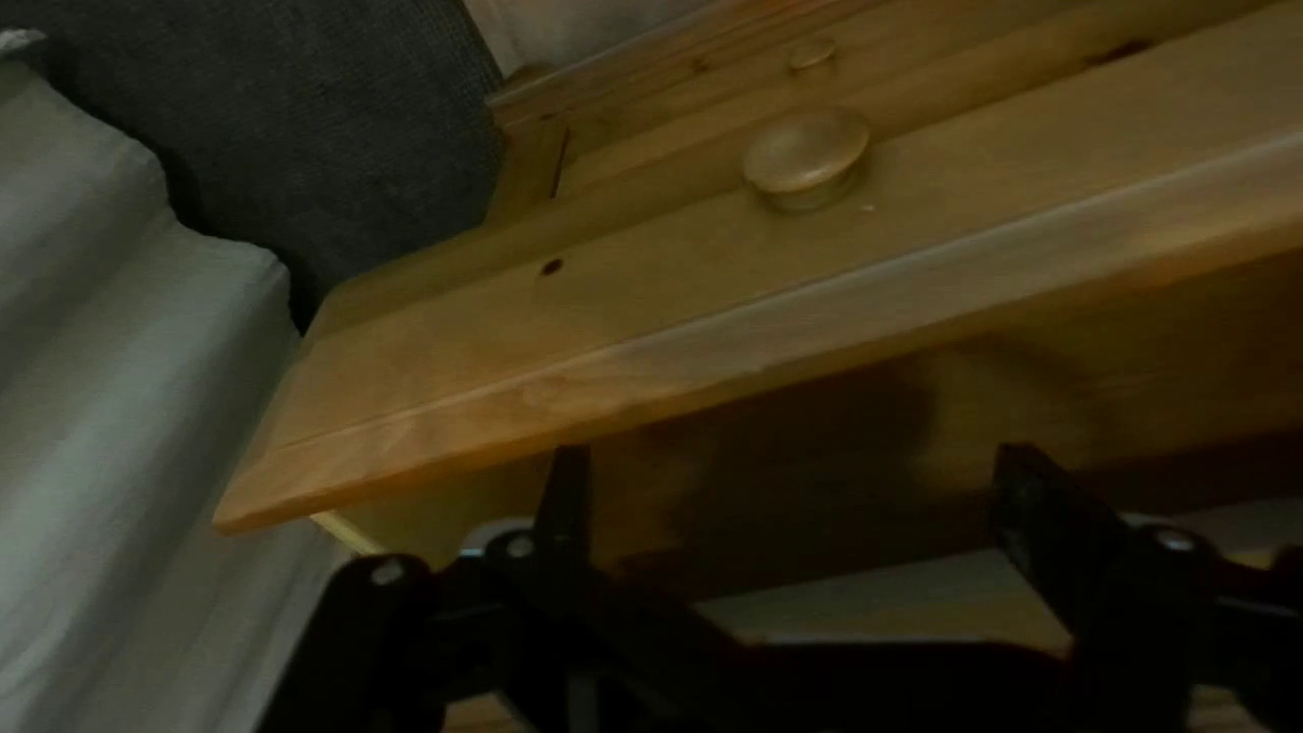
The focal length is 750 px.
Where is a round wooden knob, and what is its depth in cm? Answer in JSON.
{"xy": [809, 158], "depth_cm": 25.1}
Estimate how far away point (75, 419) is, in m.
0.759
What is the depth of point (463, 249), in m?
0.354
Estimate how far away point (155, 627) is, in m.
0.801
